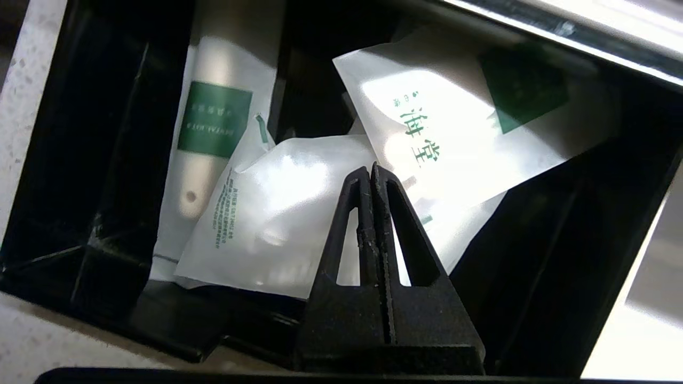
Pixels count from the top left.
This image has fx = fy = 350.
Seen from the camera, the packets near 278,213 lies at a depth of 13 cm.
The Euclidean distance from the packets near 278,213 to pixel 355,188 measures 3 cm.
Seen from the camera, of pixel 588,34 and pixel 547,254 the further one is pixel 547,254.
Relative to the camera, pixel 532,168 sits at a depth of 13 cm.
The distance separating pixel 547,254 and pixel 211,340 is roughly 14 cm.
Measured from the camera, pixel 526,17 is 10 cm away.
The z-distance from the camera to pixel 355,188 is 12 cm.
